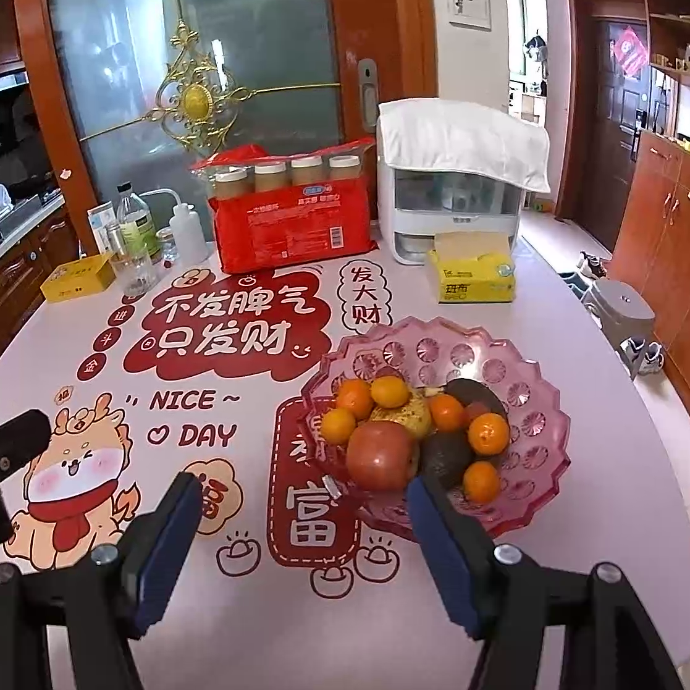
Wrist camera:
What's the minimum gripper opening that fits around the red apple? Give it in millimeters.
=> 60 millimetres
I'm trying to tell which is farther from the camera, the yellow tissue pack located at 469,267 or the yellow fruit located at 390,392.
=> the yellow tissue pack
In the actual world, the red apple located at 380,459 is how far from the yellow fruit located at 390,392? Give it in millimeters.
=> 73 millimetres
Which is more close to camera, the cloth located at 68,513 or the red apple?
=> the red apple
